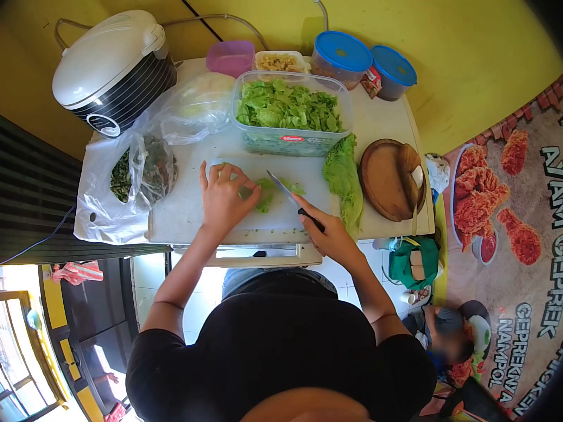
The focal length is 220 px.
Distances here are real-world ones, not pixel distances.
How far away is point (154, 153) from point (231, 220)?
221mm

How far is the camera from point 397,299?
134.2cm

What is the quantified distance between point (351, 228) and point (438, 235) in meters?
1.364

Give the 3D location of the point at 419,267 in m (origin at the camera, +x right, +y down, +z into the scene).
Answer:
(0.911, 0.368, 1.174)

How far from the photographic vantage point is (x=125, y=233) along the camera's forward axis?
0.382 m

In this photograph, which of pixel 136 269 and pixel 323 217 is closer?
pixel 323 217

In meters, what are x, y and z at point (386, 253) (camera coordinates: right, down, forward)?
(0.754, 0.301, 1.400)

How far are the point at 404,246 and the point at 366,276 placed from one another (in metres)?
1.091

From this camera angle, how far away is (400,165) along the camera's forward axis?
0.445m

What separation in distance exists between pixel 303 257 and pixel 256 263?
104 mm

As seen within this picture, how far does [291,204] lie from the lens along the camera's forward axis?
42.7 centimetres

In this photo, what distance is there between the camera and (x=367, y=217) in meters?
0.449

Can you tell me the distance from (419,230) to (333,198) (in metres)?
0.247

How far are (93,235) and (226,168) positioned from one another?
37.0 centimetres

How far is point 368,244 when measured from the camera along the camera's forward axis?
1.423 m

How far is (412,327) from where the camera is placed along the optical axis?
3.695ft

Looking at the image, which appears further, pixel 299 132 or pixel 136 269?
pixel 136 269

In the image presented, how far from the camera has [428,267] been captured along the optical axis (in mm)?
1140

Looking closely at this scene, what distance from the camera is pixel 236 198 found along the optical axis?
35.6 cm

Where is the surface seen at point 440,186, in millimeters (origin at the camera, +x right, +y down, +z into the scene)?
(1215, -174, 1305)
